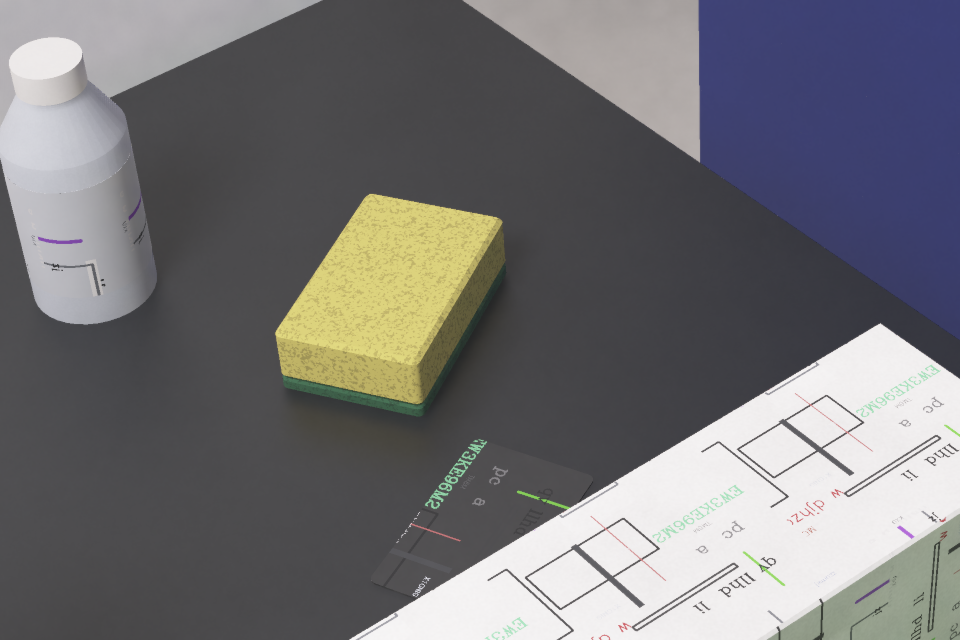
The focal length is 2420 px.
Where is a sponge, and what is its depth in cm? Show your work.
Position in the image: (392, 304)
Edge pixels: (322, 262), (464, 344)
Span in pixels = √((464 − 322)² + (344 − 262)²) = 164 px
Real span ≈ 6.9 cm
Depth = focal length × real span / span in pixels = 2420 × 6.9 / 164 = 101.8 cm
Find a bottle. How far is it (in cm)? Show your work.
Position in the image: (74, 188)
Edge pixels: (42, 38), (101, 322)
Span in pixels = √((101 − 42)² + (322 − 38)²) = 290 px
Real span ≈ 12.7 cm
Depth = focal length × real span / span in pixels = 2420 × 12.7 / 290 = 106.0 cm
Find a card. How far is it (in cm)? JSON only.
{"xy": [478, 515], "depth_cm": 94.1}
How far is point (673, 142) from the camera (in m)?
2.311
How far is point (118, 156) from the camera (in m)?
1.005
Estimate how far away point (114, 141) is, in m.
1.001
